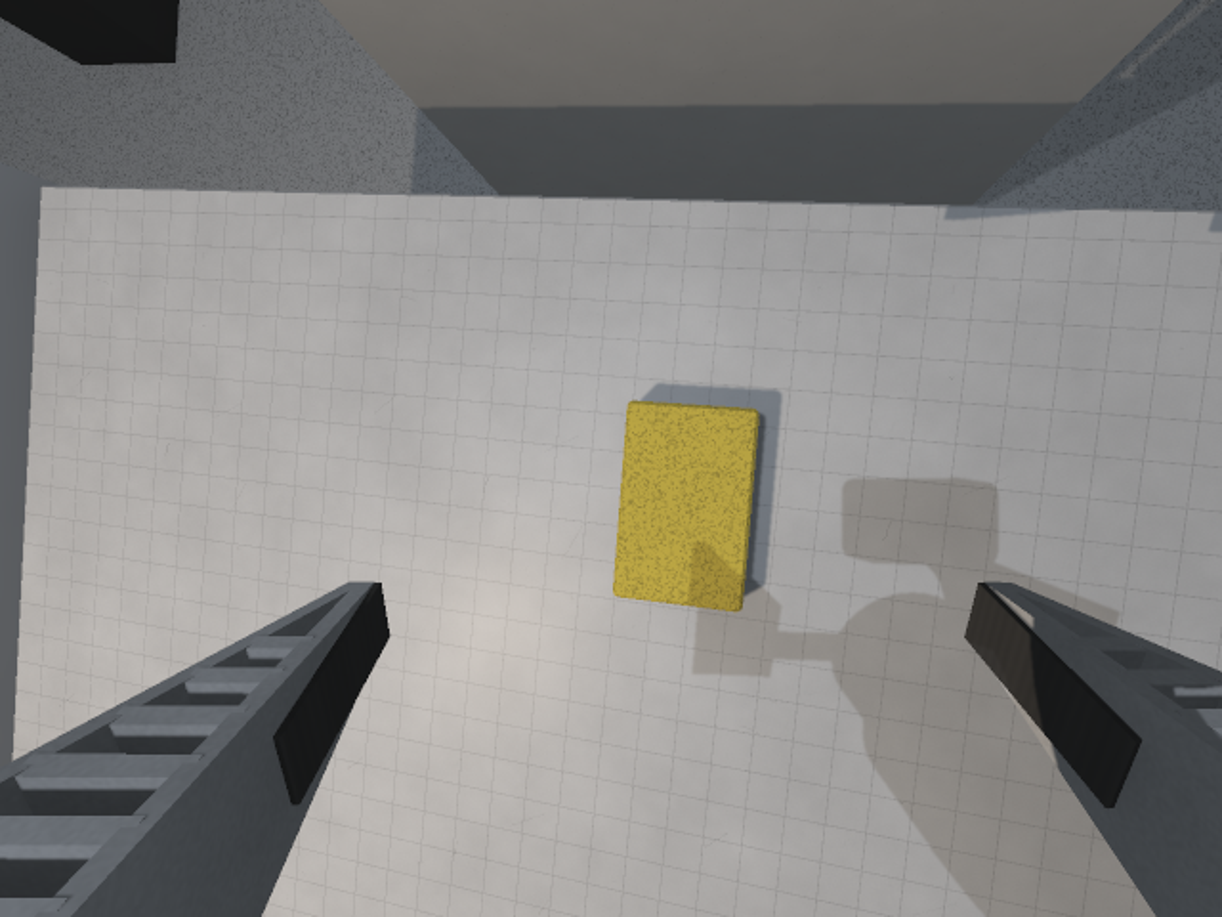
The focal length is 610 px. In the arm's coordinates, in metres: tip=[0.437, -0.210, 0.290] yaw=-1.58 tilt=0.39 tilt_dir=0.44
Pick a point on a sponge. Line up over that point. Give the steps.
Sponge: at (686, 503)
Spot straight below the gripper: (712, 492)
Error right in the image ≈ -0.015 m
Error up in the image ≈ -0.006 m
Image right, in the arm's axes = (cos(yaw), sin(yaw)) = (cos(-1.58), sin(-1.58)) = (-0.009, -1.000)
Image up, in the arm's axes = (-sin(yaw), cos(yaw)) = (1.000, -0.009)
Move = error right * image right + error up * image up = -0.015 * (-0.009, -1.000) + (-0.006) * (1.000, -0.009) = (-0.006, 0.015) m
New position = tip + move = (0.437, -0.210) + (-0.006, 0.015) = (0.431, -0.195) m
Distance to move = sqrt((-0.006)^2 + 0.015^2) = 0.016 m
Lined up already (within 0.02 m)? 0.016 < 0.02, so yes
